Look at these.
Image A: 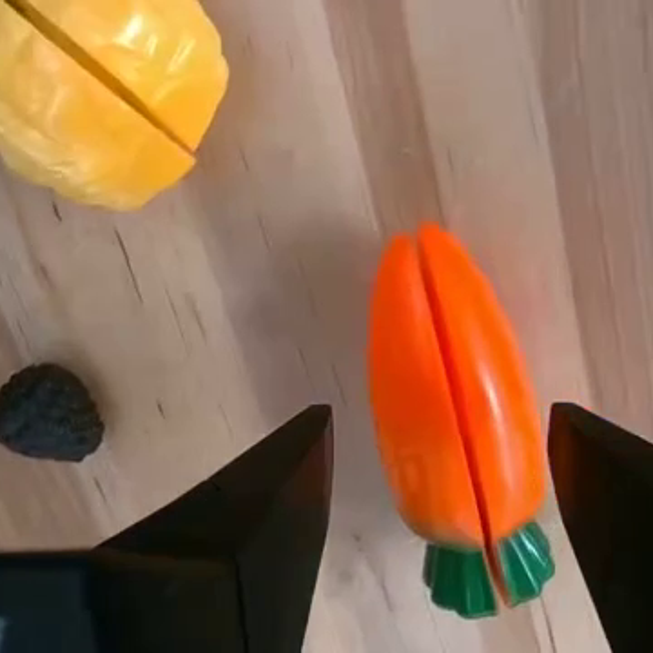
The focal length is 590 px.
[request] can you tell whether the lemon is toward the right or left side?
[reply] left
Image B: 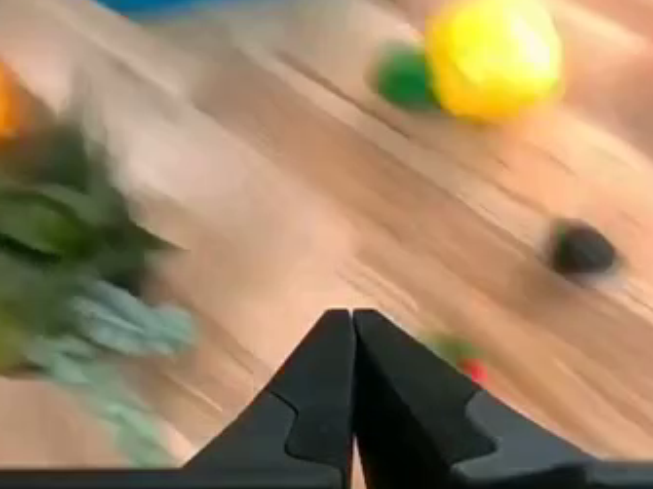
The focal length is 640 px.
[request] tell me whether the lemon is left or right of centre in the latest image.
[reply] right
